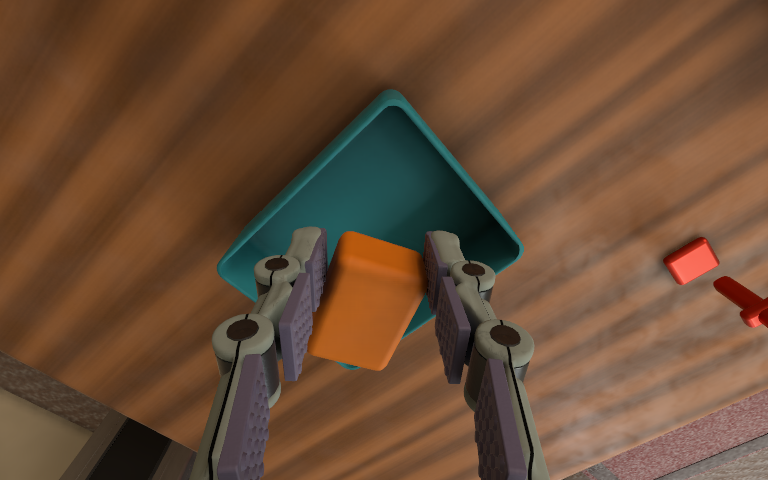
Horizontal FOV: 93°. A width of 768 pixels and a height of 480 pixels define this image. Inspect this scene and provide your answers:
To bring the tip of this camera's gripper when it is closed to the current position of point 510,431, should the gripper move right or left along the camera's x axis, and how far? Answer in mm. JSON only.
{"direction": "right", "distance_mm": 28}

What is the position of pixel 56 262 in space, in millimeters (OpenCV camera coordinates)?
(-266, 18, 294)

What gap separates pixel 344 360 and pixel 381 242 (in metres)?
0.053

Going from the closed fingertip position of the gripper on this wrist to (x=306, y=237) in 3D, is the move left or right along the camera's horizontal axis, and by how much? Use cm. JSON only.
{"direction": "left", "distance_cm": 2.6}

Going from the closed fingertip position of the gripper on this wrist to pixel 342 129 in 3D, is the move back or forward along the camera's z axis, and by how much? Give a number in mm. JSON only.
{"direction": "forward", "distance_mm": 108}

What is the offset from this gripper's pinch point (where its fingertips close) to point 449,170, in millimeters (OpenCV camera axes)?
(50, -63, 119)

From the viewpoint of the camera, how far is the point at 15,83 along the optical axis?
0.232m

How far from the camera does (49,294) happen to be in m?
0.309

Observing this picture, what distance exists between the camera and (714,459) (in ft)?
5.636

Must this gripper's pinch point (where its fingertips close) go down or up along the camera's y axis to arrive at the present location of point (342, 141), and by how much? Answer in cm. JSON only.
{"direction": "up", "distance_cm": 6.7}

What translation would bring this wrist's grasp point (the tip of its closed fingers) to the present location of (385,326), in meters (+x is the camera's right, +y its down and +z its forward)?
(0.004, 0.021, 0.008)

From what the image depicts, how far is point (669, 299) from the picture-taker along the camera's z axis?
0.319m

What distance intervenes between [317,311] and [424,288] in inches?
1.75

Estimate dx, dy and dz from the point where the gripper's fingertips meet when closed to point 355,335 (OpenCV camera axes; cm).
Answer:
(-0.8, 2.6, 1.0)

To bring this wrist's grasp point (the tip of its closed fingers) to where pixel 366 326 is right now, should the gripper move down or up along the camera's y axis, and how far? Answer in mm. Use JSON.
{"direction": "down", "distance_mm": 21}

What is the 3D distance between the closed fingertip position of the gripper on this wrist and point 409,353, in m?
0.229

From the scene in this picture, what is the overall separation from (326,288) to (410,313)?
35 millimetres

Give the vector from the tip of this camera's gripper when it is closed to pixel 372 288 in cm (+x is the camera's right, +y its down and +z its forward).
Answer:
(-0.1, 0.5, -0.2)

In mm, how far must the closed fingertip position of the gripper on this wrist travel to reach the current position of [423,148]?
139

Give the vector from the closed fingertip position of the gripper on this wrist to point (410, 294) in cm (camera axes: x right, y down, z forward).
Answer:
(1.4, 0.7, 0.0)
